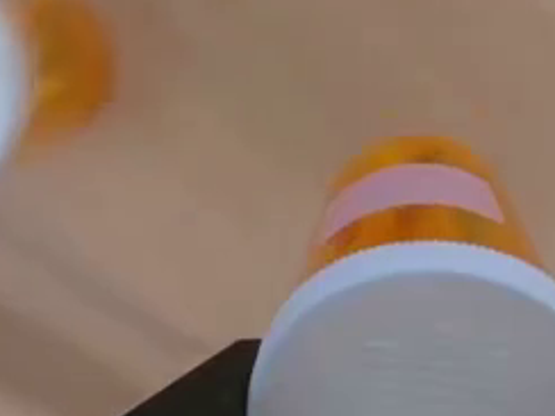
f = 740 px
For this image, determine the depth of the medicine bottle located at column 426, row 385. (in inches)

3.3

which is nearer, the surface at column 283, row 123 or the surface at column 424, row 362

surface at column 424, row 362

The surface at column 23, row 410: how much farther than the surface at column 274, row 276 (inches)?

2.5

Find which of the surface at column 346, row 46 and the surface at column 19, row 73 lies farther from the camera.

surface at column 346, row 46

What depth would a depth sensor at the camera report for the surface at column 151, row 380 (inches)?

10.1

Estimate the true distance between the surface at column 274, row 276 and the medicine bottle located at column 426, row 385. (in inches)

4.6

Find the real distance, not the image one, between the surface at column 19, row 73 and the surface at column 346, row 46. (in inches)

3.3

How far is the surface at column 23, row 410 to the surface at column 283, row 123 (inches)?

5.8

